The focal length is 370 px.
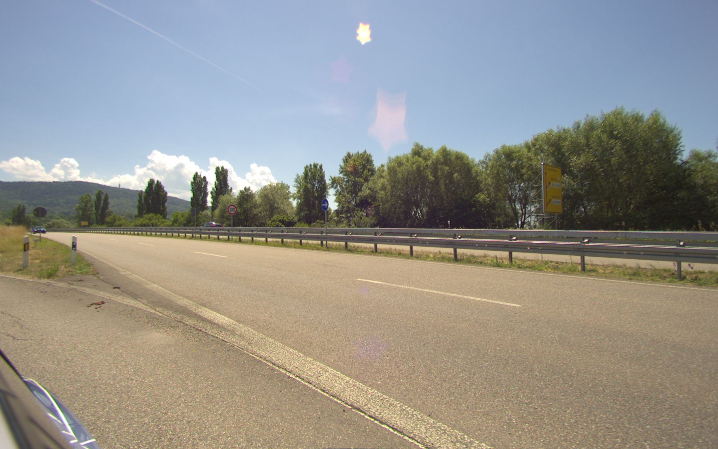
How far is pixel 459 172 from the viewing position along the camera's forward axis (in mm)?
38182

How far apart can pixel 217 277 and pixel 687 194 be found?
99.2 feet

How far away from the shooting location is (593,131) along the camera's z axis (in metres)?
27.9

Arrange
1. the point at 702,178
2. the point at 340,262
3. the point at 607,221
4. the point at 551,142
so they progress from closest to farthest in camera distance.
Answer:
the point at 340,262 → the point at 702,178 → the point at 607,221 → the point at 551,142

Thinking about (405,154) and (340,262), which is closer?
(340,262)

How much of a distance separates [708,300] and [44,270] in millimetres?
16066

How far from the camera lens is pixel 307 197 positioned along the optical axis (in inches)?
2382

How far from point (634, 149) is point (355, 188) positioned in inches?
1206

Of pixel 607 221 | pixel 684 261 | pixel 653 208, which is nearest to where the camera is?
pixel 684 261

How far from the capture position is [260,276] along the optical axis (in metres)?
9.67

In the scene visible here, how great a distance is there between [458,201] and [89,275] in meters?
36.9

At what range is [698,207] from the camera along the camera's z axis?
23489mm

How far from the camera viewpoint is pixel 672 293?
21.5ft

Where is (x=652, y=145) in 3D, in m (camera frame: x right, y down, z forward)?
(19.36, -4.88, 24.15)

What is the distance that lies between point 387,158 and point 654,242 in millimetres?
30913

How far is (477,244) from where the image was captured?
39.4 feet

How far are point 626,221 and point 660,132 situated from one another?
18.9 ft

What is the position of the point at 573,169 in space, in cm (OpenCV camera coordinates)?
(1568, -370, 2660)

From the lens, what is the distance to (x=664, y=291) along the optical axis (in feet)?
22.0

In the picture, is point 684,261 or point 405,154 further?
point 405,154

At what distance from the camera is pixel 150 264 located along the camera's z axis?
13016 mm

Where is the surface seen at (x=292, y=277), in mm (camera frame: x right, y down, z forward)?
(-1514, 1321, 9352)

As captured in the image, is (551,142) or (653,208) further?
(551,142)
